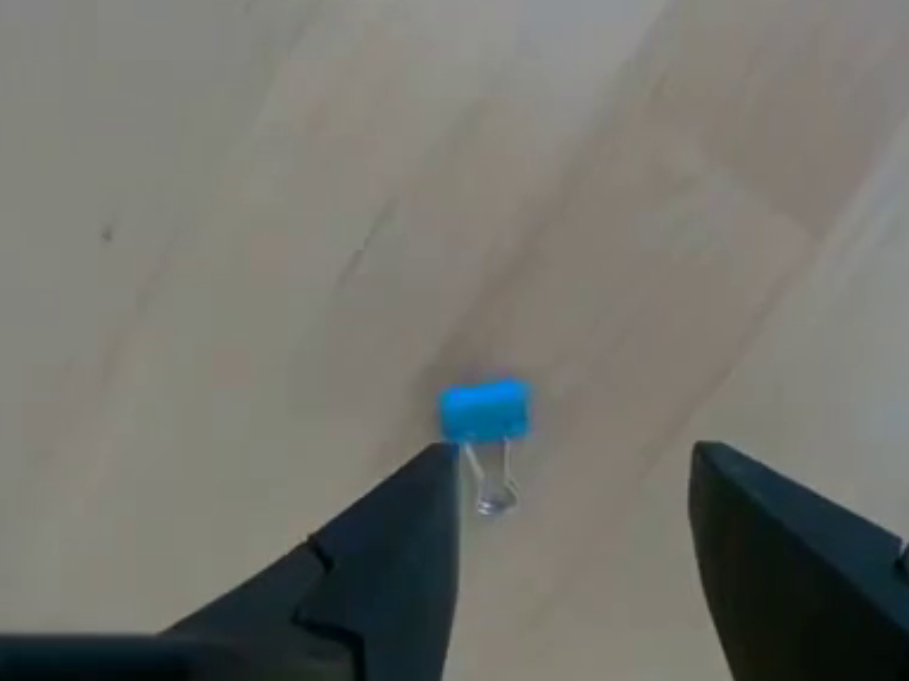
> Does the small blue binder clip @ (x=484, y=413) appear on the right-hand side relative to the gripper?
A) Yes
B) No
B
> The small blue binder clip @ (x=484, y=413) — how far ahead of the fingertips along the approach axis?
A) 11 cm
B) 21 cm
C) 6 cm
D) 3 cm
D
